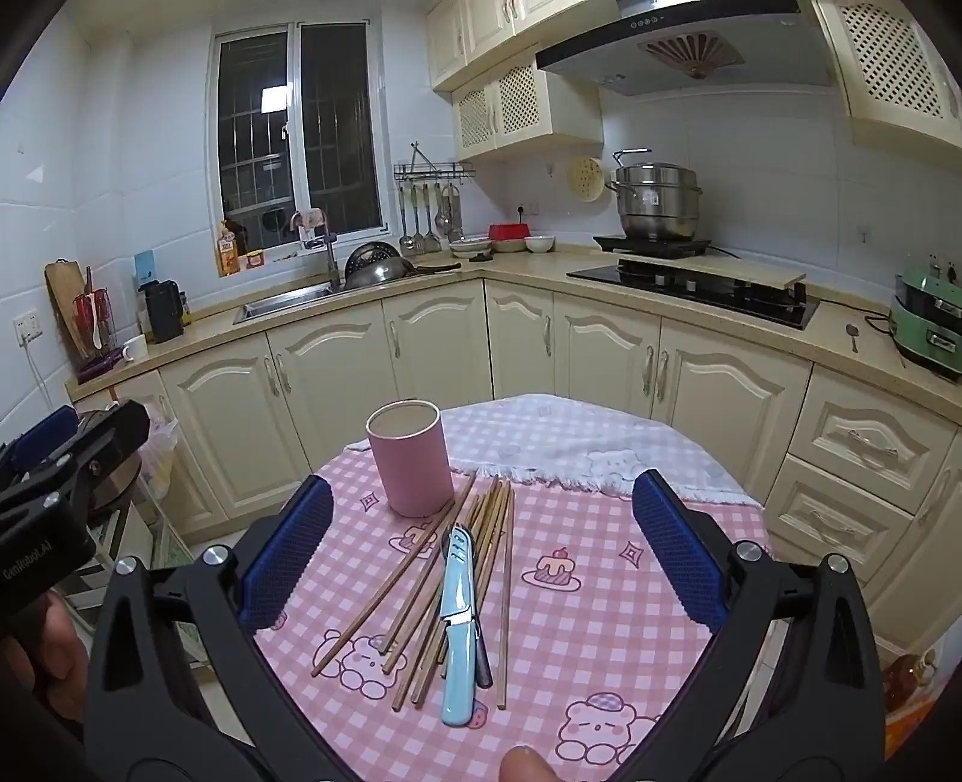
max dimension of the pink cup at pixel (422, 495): 0.136 m.
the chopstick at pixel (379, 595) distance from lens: 0.289 m.
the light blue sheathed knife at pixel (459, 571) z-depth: 0.297 m.
